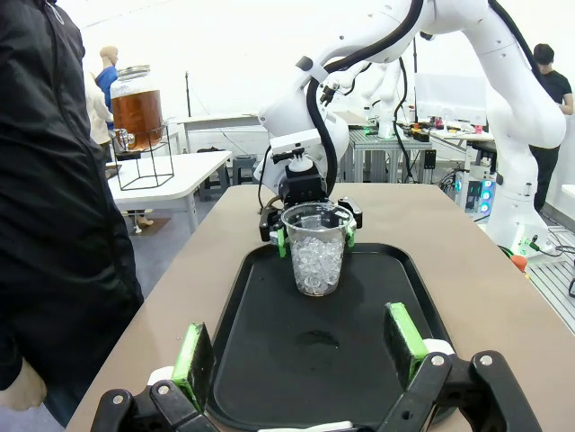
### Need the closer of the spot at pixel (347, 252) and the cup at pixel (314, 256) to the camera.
the cup at pixel (314, 256)

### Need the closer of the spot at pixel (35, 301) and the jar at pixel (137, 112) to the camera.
the spot at pixel (35, 301)

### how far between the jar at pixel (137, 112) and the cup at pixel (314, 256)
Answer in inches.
29.1 in

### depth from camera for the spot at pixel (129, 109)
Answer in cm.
83.4 cm

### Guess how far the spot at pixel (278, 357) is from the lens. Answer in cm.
33.5 cm

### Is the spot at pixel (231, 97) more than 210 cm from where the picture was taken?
yes

